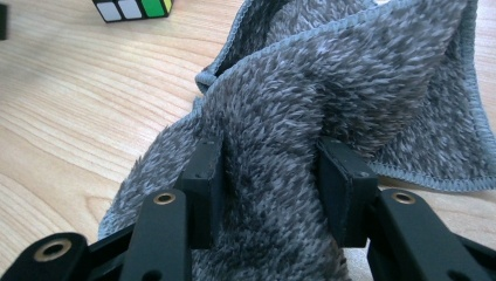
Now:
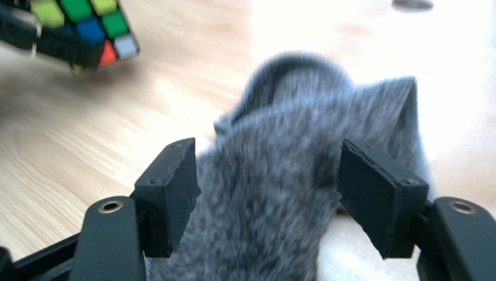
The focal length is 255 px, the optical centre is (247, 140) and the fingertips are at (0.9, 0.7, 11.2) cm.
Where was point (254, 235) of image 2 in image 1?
[261, 221]
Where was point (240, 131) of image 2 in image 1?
[221, 85]
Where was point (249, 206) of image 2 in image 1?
[246, 183]
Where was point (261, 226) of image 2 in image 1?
[269, 208]
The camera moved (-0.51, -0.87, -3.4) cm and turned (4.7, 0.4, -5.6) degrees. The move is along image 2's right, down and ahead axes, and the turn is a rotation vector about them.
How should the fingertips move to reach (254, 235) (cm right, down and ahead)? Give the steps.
In image 1: (261, 221)
Lens distortion: small
With the camera's turn undone = (261, 221) rotated by (-4.7, -0.4, 5.6) degrees = (250, 246)
Parallax in y = 246 - 235 = 11 px
Pixels from centre = 246 - 140 = 106 px
Depth = (focal length * move down - pixels from centre * move ahead) / parallax = (255 * (-0.87) - 106 * (-3.4)) / 11 = (-221.85 - (-360.4)) / 11 = 138.55 / 11 = 12.6 cm
Right of the camera = (x - centre x) * depth / focal length = (254 - 247) * 12.6 / 255 = 0.3 cm
Down from the camera = (y - centre y) * depth / focal length = (235 - 140) * 12.6 / 255 = 4.7 cm
Offset = (right, down, depth) - fingertips = (0.3, 4.7, 12.6) - (0.9, 0.7, 11.2) = (-0.6, 4.0, 1.4) cm
If I closed now, would that point be between the fingertips? no
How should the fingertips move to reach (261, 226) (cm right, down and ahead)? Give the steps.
In image 1: (269, 208)
Lens distortion: small
With the camera's turn undone = (269, 208) rotated by (-4.7, -0.4, 5.6) degrees = (260, 233)
Parallax in y = 233 - 226 = 7 px, too small to triangulate
Estimated depth: about 13.3 cm
Right of the camera = (x - centre x) * depth / focal length = (261 - 247) * 13.3 / 255 = 0.7 cm
Down from the camera = (y - centre y) * depth / focal length = (226 - 140) * 13.3 / 255 = 4.5 cm
Offset = (right, down, depth) - fingertips = (0.7, 4.5, 13.3) - (0.9, 0.7, 11.2) = (-0.2, 3.8, 2.1) cm
If I closed now, would that point be between the fingertips? no
